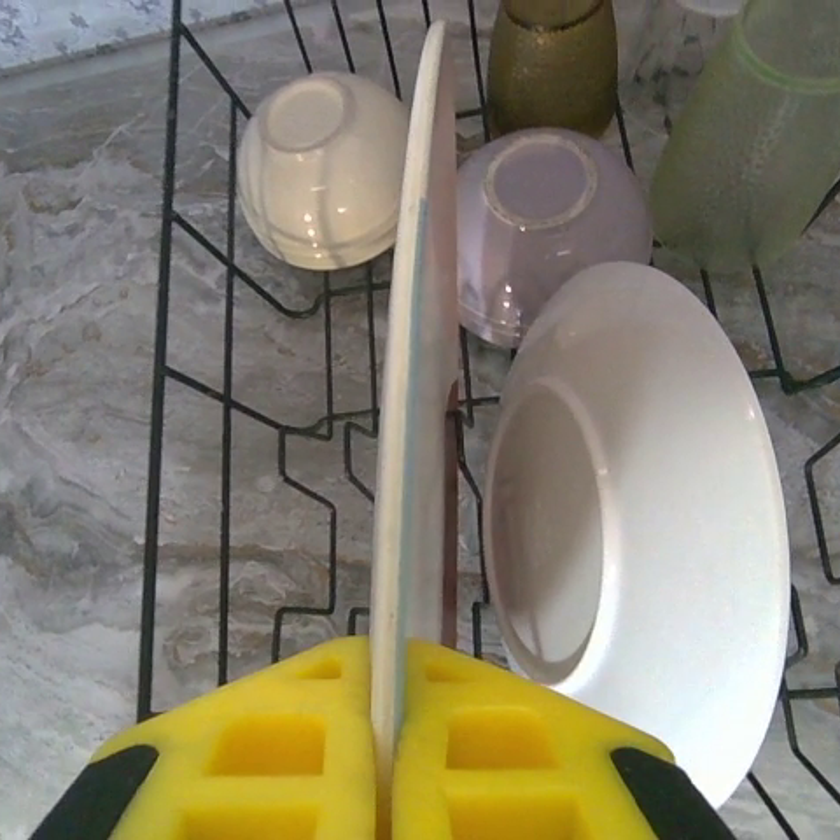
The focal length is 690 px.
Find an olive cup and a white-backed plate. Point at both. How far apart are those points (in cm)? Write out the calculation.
Olive cup: pixel (552, 62), depth ≈ 33.5 cm
White-backed plate: pixel (646, 508), depth ≈ 19.2 cm
Difference across the image ≈ 20.1 cm
Depth difference = 33.5 - 19.2 = 14.3 cm
Total distance = sqrt(difference across the image^2 + depth difference^2) = sqrt(20.1^2 + 14.3^2) = 24.7 cm
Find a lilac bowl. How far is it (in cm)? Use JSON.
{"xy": [552, 219], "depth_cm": 30.5}
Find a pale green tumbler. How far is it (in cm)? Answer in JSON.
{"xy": [760, 123], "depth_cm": 26.9}
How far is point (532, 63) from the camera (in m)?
0.339
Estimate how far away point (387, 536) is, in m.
0.072
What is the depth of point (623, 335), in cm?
21.2
